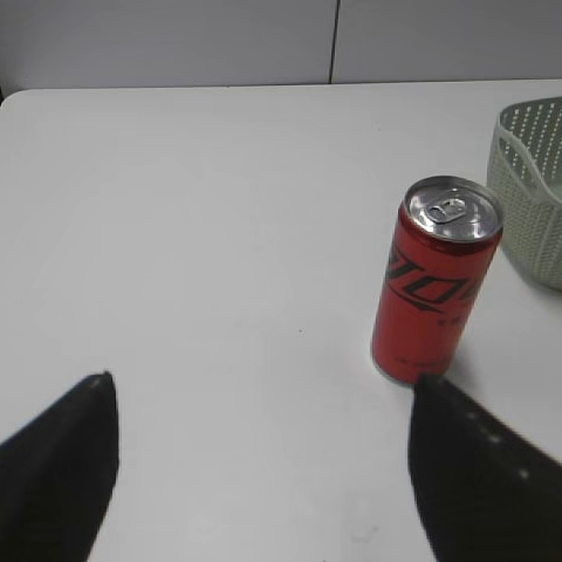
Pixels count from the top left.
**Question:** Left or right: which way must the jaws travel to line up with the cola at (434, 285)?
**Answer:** It's right for the cola at (434, 285).

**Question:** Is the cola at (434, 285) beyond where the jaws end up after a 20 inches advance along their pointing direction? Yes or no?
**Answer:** no

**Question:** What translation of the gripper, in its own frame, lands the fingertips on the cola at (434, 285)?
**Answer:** Go 4.0 inches right, 2.1 inches down and 8.1 inches forward.

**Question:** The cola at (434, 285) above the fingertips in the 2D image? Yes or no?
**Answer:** Yes.

